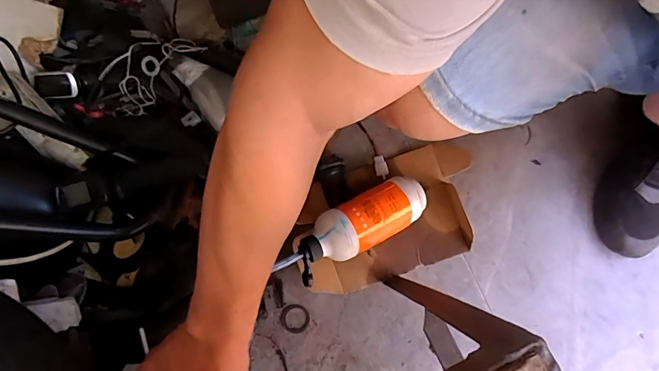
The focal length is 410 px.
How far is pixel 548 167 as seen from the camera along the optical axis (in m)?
0.593

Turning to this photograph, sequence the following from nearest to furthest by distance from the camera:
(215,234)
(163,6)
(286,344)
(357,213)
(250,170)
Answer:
(250,170), (215,234), (357,213), (286,344), (163,6)

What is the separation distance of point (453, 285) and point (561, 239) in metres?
0.168

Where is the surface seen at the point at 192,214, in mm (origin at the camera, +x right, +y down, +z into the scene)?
(-164, 35, 492)

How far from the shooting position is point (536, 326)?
0.572 meters

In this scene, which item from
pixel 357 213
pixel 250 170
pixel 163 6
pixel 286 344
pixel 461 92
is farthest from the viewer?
pixel 163 6

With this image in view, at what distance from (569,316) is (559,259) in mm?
78

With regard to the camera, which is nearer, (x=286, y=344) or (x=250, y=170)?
(x=250, y=170)

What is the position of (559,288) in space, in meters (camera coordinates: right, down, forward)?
(0.319, 0.143, 0.571)

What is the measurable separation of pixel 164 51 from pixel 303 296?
373 millimetres

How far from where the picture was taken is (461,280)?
0.575 meters

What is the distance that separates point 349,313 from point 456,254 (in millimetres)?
167

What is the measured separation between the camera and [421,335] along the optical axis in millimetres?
556

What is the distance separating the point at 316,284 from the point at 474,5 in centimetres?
40.5

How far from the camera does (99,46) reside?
58.4cm

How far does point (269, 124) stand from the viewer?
0.268 m

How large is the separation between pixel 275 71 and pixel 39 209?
0.388 meters

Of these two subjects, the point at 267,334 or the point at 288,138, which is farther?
the point at 267,334

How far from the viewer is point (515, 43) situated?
256 mm

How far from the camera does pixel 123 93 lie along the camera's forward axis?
1.805 ft

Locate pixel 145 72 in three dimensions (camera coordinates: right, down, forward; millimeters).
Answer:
(-253, -155, 566)

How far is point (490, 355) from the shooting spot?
8.33 inches

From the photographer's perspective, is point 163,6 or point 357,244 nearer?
point 357,244
